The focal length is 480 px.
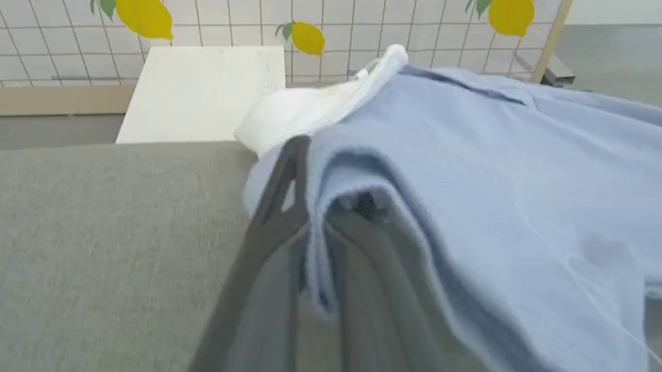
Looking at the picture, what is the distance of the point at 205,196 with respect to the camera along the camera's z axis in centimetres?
26.0

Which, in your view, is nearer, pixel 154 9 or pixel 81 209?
pixel 81 209

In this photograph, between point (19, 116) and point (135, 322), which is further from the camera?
point (19, 116)

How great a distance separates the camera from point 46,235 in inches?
9.32

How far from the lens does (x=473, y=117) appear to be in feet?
0.842

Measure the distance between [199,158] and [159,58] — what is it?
520mm

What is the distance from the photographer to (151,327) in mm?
205

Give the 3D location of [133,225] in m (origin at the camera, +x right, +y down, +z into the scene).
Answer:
(-0.102, 0.021, 0.243)

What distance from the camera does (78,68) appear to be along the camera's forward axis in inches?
29.67

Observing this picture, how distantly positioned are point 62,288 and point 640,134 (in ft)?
1.020

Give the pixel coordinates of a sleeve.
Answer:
(553, 337)

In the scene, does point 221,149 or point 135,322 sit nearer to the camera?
point 135,322

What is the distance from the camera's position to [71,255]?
22.7 cm

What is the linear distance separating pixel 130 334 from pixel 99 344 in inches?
0.49

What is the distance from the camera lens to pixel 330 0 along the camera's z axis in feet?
2.335

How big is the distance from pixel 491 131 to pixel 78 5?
2.216 ft

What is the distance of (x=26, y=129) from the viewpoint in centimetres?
80.3

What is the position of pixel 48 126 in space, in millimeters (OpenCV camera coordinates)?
(-511, -106, 812)
